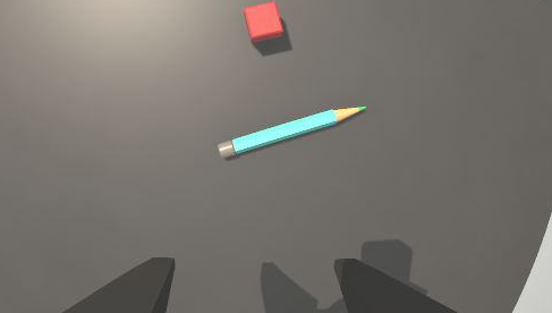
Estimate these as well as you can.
**Question:** From this vantage point, how far off is the pencil seen at 285,130 (centimeters)?
**Answer:** Depth: 22.1 cm.

**Question:** depth from camera for the surface at 205,87
Use centimeters.
**Answer:** The camera is 22.1 cm from the surface at 205,87.

**Question:** If I'm looking through this camera, how far away is the cube seen at 263,22 (centimeters)?
**Answer:** The depth is 19.7 cm.

**Question:** Compute the depth of the surface at 99,93 in camera coordinates. Use centimeters.
**Answer:** Maybe 21.4 cm.

**Question:** Find the distance between the surface at 317,179 and the camera. Use centimeters.
**Answer:** 23.8 cm from the camera.

**Question:** Give me the range from the camera to the surface at 402,11. Use centimeters.
**Answer:** I'd estimate 22.3 cm.

